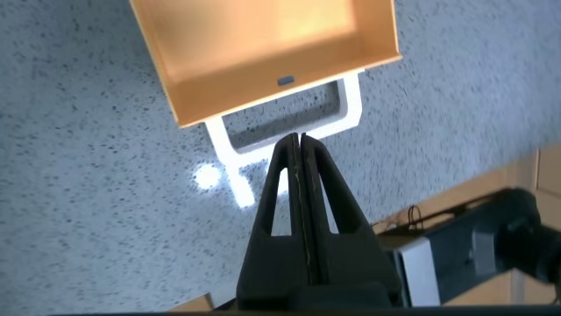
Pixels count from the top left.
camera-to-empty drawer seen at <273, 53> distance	0.271 m
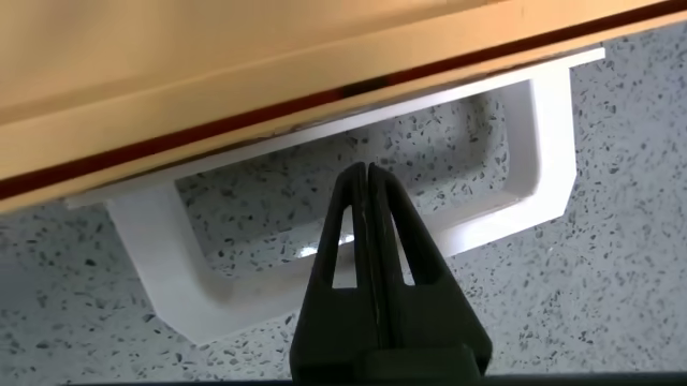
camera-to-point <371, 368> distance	0.058 m
